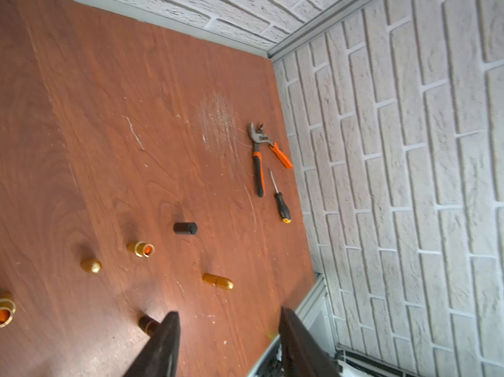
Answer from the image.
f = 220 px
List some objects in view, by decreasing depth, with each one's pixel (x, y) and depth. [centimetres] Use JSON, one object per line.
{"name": "black yellow screwdriver", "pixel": [284, 211], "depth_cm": 62.7}
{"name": "orange handled pliers", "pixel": [257, 136], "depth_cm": 57.0}
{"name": "gold tube", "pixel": [226, 283], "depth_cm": 39.2}
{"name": "black cylinder", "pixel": [184, 228], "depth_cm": 37.6}
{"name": "black cylinder", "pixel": [148, 325], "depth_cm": 31.9}
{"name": "gold tube", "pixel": [141, 249], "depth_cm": 30.4}
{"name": "gold tube", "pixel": [92, 265], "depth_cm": 27.8}

